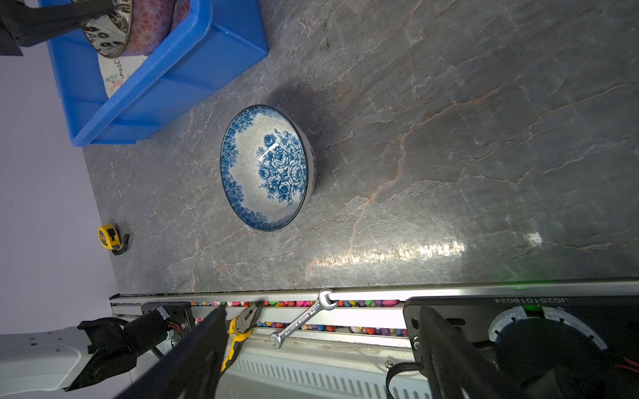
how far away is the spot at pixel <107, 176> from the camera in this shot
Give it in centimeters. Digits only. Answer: 55.2
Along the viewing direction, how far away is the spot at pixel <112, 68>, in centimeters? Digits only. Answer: 38.5
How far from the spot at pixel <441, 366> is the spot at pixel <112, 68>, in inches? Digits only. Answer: 22.3
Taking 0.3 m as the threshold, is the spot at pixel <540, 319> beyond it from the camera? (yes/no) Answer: no
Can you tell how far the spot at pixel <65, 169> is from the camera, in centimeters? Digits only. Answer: 59.4
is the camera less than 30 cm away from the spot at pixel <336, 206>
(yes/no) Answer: yes
